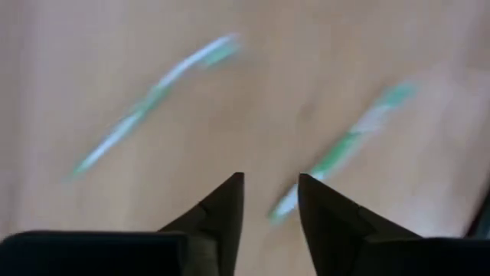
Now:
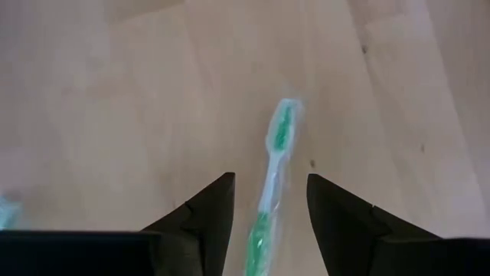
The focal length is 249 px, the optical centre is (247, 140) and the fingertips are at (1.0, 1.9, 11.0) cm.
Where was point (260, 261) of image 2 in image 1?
[335, 160]
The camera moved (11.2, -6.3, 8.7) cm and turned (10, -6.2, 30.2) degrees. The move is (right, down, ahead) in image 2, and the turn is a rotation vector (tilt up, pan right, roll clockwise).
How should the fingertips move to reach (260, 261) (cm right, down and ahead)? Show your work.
In image 1: (335, 160)
Lens distortion: small
Without the rotation = (335, 160) rotated by (-10, 6.2, -30.2) degrees = (376, 147)
Parallax in x = 376 - 260 = 116 px
Pixels from centre = 376 - 247 = 129 px
Depth = (focal length * move right - pixels from centre * move ahead) / parallax = (249 * 11.2 - 129 * 8.7) / 116 = (2788.8 - 1122.3) / 116 = 1666.5 / 116 = 14.4 cm
Right of the camera = (x - centre x) * depth / focal length = (260 - 247) * 14.4 / 249 = 0.8 cm
Down from the camera = (y - centre y) * depth / focal length = (261 - 140) * 14.4 / 249 = 7.0 cm
From the fingertips = (right, down, depth) - fingertips = (0.8, 7.0, 14.4) - (1.0, 1.9, 11.0) = (-0.2, 5.1, 3.4) cm
Between the fingers? no
